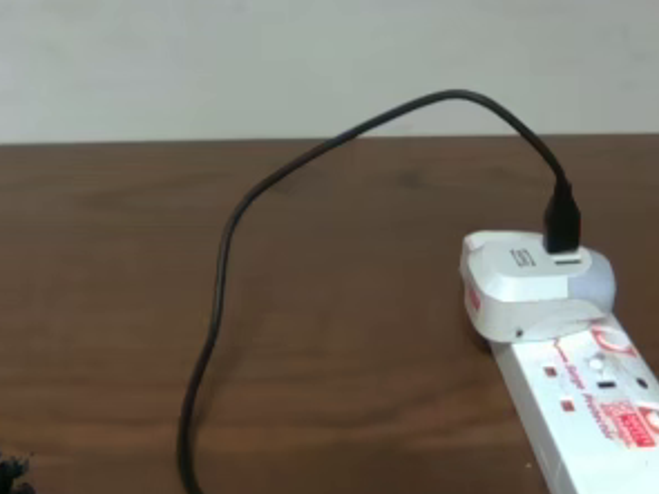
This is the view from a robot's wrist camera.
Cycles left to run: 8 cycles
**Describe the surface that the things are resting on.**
They are resting on a dark brown surface with a wood-grain look.

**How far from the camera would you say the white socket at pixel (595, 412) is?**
About 0.307 m.

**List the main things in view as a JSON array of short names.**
["black cable", "white adapter", "white power strip", "brown wood-grain surface", "pale background"]

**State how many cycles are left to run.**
There are 8 cycles left to run.

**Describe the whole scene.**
A white power strip with red markings lies on a brown wood-grain surface, with a white adapter plugged into it. A black cable runs from the adapter, arching up and over to the left before leaving the bottom of the view. Behind the surface is a plain, pale background.

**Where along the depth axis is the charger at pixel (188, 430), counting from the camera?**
The camera is 0.332 m from the charger at pixel (188, 430).

